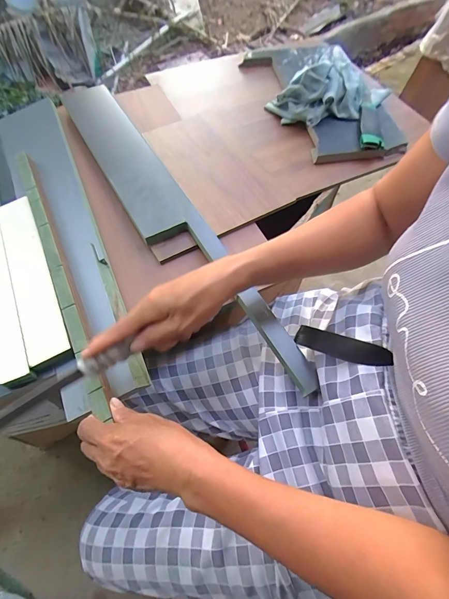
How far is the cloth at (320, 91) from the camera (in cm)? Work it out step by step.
Endpoints: (345, 53), (281, 123)
Actual span ≈ 18.4 cm
Span in the image = √((345 − 281)² + (123 − 53)²) = 95 px
Focal length ≈ 320 px
Depth = focal length × actual span / span in the image = 320 × 18.4 / 95 = 62.0 cm
